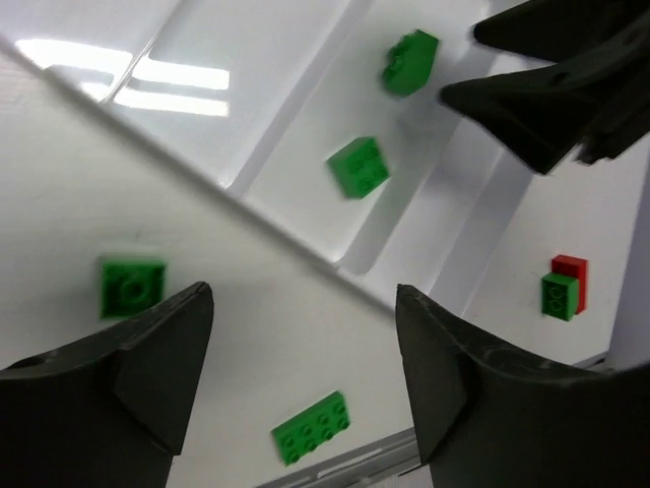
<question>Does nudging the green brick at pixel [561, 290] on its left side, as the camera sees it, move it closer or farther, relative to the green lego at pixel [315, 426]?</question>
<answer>Farther.</answer>
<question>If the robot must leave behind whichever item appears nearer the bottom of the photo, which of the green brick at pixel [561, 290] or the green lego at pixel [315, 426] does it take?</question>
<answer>The green brick.</answer>
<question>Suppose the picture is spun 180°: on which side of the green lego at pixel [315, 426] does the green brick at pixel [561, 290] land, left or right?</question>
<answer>Left.</answer>
